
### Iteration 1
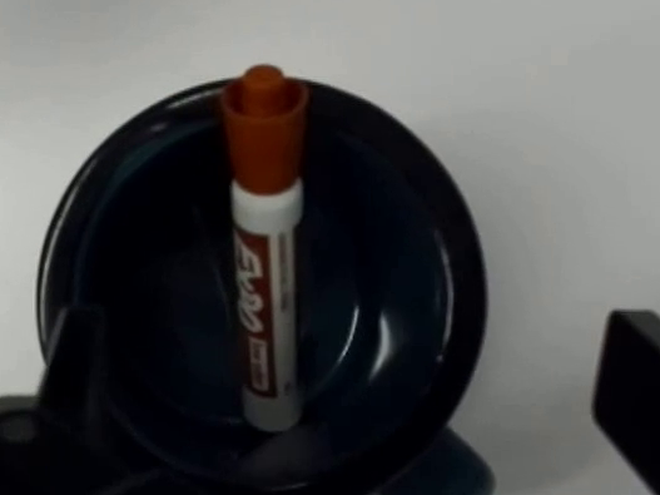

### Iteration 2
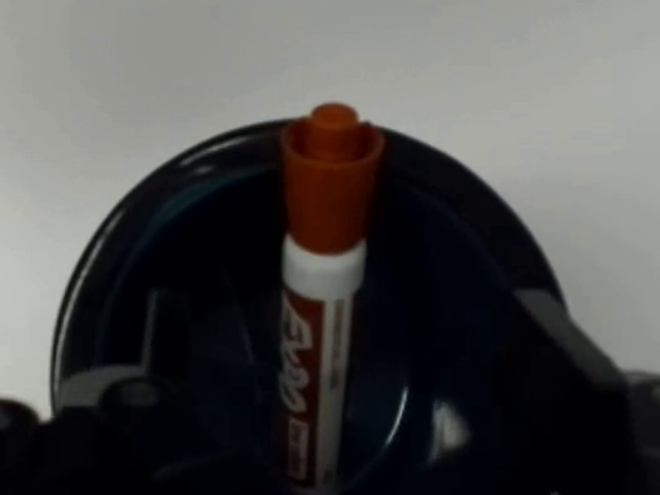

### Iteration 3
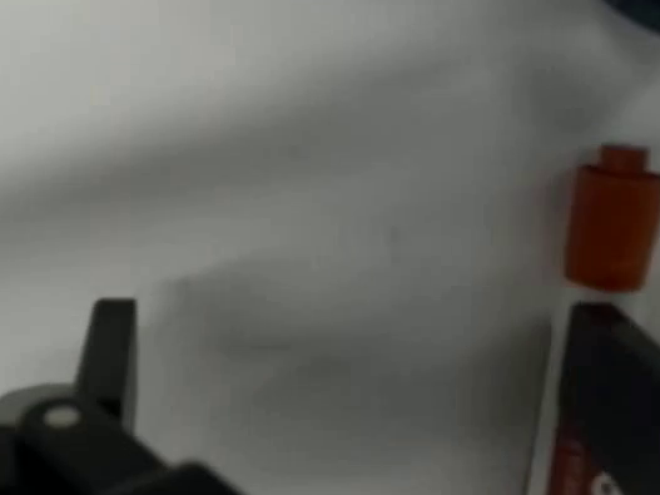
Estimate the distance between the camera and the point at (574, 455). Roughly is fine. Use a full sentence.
From where the picture was taken, the point at (574, 455) is about 0.21 m away.
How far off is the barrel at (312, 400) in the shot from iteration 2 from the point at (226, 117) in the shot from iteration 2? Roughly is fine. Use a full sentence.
The barrel at (312, 400) in the shot from iteration 2 lies at a distance from the point at (226, 117) in the shot from iteration 2 of about 0.10 m.
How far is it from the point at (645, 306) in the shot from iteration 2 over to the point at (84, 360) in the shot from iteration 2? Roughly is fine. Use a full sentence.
The point at (645, 306) in the shot from iteration 2 and the point at (84, 360) in the shot from iteration 2 are 0.18 m apart.
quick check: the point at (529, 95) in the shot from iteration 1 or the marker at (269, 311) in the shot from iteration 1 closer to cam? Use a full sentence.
Checking the point at (529, 95) in the shot from iteration 1 against the marker at (269, 311) in the shot from iteration 1, the one with less depth is the marker at (269, 311) in the shot from iteration 1.
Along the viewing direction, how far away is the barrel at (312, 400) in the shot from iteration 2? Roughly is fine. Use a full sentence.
The camera sees the barrel at (312, 400) in the shot from iteration 2 at a depth of 0.21 m.
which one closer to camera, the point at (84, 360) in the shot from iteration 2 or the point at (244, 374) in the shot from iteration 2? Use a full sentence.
Out of the point at (84, 360) in the shot from iteration 2 and the point at (244, 374) in the shot from iteration 2, closest to the camera is the point at (84, 360) in the shot from iteration 2.
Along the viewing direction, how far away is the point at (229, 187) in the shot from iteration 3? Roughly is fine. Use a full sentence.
The camera sees the point at (229, 187) in the shot from iteration 3 at a depth of 0.18 m.
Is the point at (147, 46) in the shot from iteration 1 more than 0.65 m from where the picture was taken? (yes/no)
No.
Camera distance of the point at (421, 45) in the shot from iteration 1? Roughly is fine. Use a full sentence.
The z-distance from the camera to the point at (421, 45) in the shot from iteration 1 is 0.31 m.
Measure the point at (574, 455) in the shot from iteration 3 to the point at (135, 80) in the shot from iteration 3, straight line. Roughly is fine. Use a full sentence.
The distance of the point at (574, 455) in the shot from iteration 3 from the point at (135, 80) in the shot from iteration 3 is about 0.12 m.
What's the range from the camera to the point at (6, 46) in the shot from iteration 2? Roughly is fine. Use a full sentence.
The point at (6, 46) in the shot from iteration 2 appears at a camera distance of 0.27 m.
